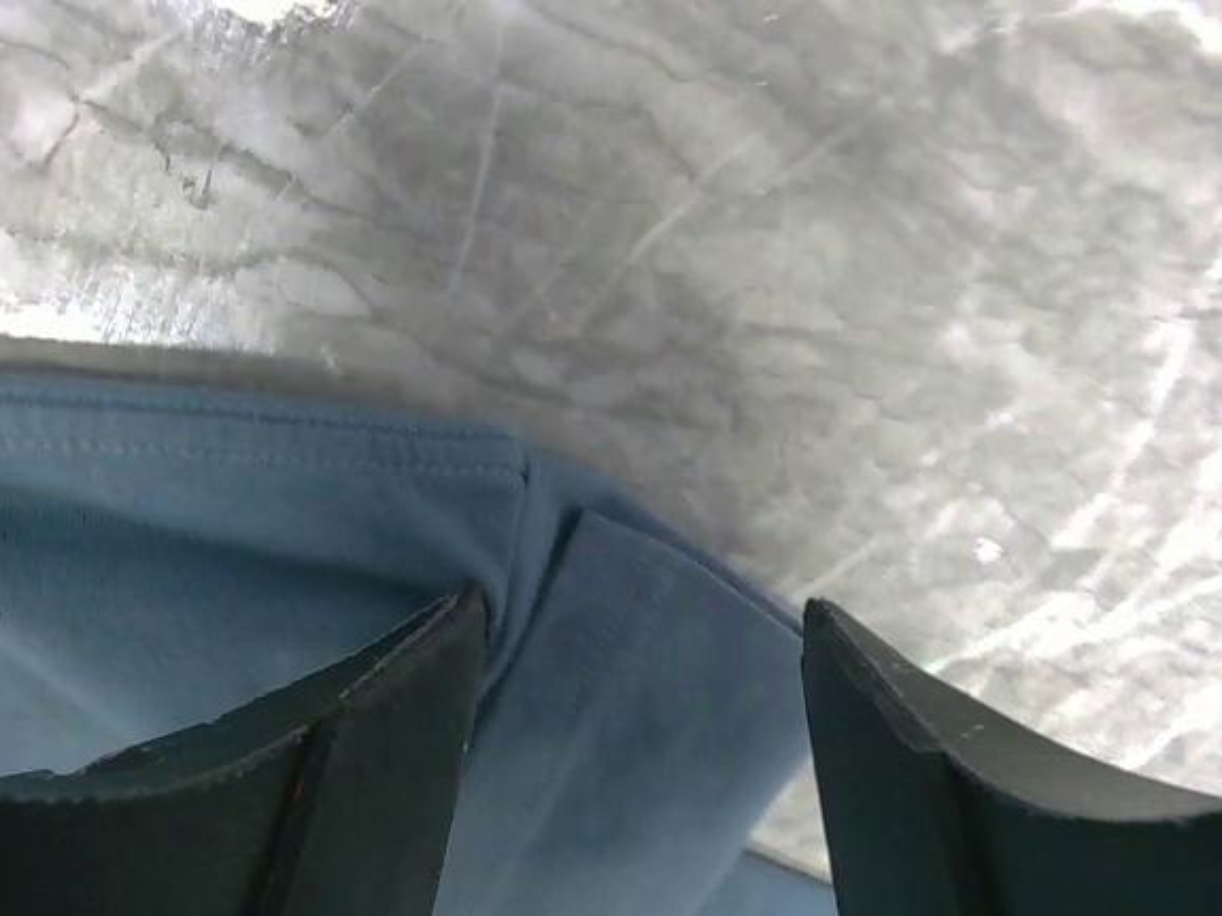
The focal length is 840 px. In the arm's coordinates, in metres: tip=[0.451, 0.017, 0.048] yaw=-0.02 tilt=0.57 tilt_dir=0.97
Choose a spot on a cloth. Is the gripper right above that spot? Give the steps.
Cloth: at (202, 547)
Spot straight below the gripper: (596, 538)
Offset right in the image ≈ -0.075 m
Offset up in the image ≈ 0.009 m
Image right, in the arm's axes = (cos(yaw), sin(yaw)) = (cos(-0.02), sin(-0.02)) = (1.000, -0.020)
Image up, in the arm's axes = (-sin(yaw), cos(yaw)) = (0.020, 1.000)
Move = offset right × image right + offset up × image up = -0.075 × (1.000, -0.020) + 0.009 × (0.020, 1.000) = (-0.075, 0.010) m
New position = tip + move = (0.451, 0.017) + (-0.075, 0.010) = (0.376, 0.027) m
Length of the move = √((-0.075)² + 0.010²) = 0.076 m
Lined up (within 0.02 m)? 0.076 ≥ 0.02, so no
